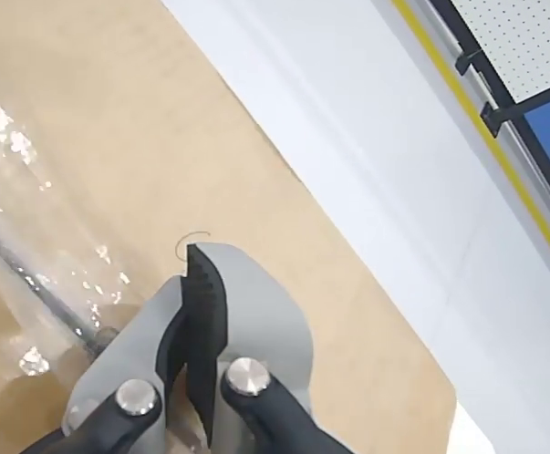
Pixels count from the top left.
camera distance: the spot at (190, 117) less than the spot at (541, 318)? True or false? true
How far into the scene is the spot at (495, 308), counting from the camera (cm)? 186.5 centimeters
Is the spot at (141, 18) nearer to the camera than the spot at (106, 400), or the other way round? the spot at (106, 400)
